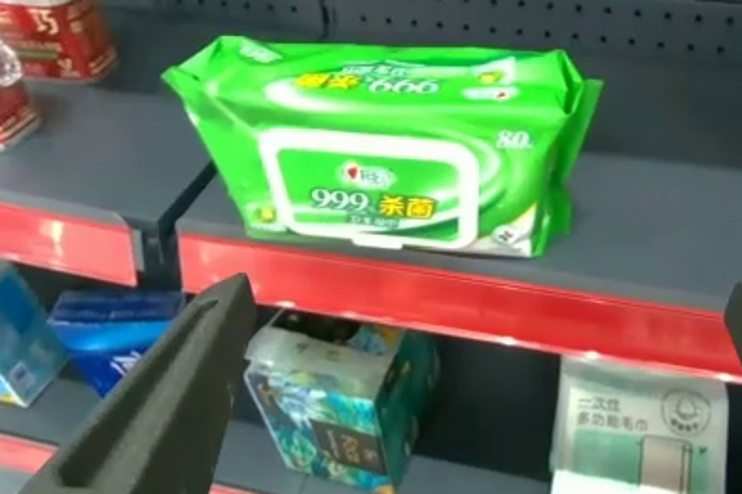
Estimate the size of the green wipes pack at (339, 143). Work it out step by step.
True span ≈ 19.7 cm
Opposite edges: (202, 137), (576, 155)
Apparent span = √((576 − 202)² + (155 − 137)²) = 374 px
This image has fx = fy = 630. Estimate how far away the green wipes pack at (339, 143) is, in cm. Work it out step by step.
Depth = focal length × true span ÷ apparent span = 630 × 19.7 ÷ 374 = 33.2 cm
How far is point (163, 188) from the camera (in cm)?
40.3
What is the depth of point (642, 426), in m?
0.646
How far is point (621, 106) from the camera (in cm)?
48.2
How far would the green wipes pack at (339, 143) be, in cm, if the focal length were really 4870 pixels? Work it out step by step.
Depth = focal length × true span ÷ apparent span = 4870 × 19.7 ÷ 374 = 256.5 cm
